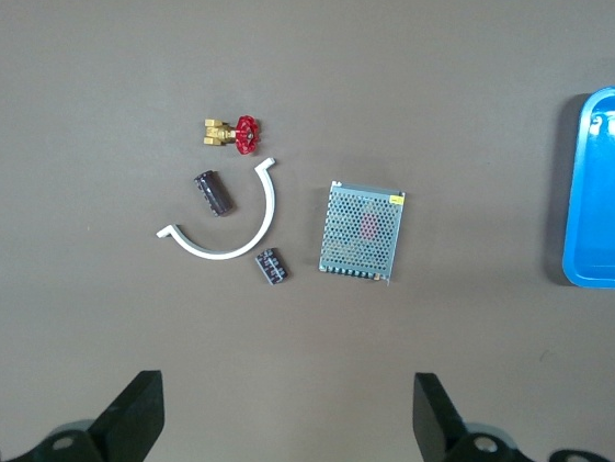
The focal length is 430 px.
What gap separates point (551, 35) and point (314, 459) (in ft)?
2.31

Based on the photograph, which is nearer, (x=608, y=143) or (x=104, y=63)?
(x=608, y=143)

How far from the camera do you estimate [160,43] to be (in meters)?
0.59

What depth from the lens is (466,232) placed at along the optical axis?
60.1 cm

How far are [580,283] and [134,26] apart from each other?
70.9cm

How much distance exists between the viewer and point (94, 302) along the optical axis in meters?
0.66

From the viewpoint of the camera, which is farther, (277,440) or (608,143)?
(277,440)

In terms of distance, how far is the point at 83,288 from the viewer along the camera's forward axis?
65.5cm

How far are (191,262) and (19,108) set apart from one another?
0.34 meters

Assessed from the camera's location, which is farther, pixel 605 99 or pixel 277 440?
pixel 277 440

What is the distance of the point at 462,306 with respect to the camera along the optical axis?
617mm

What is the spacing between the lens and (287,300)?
0.64 meters

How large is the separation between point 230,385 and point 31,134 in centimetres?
47.9

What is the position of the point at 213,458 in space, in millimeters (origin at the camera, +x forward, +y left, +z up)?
(682, 152, -367)

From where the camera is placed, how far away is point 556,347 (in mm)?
615

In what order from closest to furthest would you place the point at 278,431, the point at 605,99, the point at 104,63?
the point at 605,99 → the point at 104,63 → the point at 278,431

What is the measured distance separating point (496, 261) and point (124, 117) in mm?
572

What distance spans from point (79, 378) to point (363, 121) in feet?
1.95

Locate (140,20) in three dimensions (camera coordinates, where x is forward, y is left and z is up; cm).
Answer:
(59.2, 23.1, 29.2)

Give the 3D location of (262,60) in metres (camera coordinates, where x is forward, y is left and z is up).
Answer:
(0.588, 0.062, 0.234)

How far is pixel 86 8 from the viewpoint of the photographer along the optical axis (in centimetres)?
59.5

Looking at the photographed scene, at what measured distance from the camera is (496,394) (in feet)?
2.07

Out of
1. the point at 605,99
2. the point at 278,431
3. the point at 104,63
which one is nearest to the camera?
the point at 605,99
